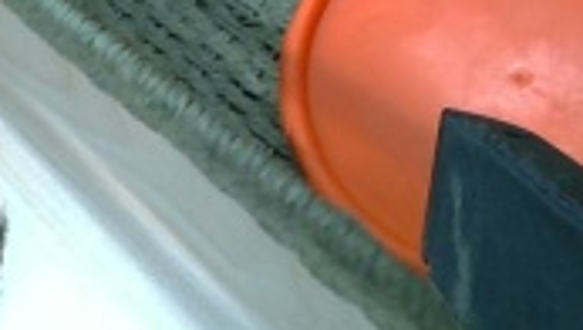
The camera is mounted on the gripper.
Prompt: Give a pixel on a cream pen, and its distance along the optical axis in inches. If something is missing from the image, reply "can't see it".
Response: can't see it

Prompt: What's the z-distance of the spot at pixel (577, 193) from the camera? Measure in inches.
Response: 3.3 inches

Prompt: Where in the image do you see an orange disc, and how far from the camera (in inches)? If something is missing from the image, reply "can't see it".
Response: (561, 45), 9.6 inches

